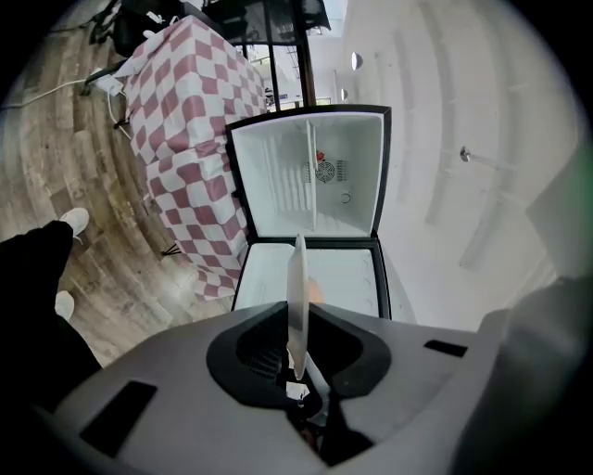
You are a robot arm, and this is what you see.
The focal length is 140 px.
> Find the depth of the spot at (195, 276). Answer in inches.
approximately 40.0 in
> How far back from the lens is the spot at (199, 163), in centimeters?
approximately 29.8 cm
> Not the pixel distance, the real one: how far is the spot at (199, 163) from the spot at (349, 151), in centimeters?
approximately 51.5 cm
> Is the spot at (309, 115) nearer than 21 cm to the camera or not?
no
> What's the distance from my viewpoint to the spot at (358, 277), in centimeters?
approximately 37.2 cm
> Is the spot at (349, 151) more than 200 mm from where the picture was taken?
yes
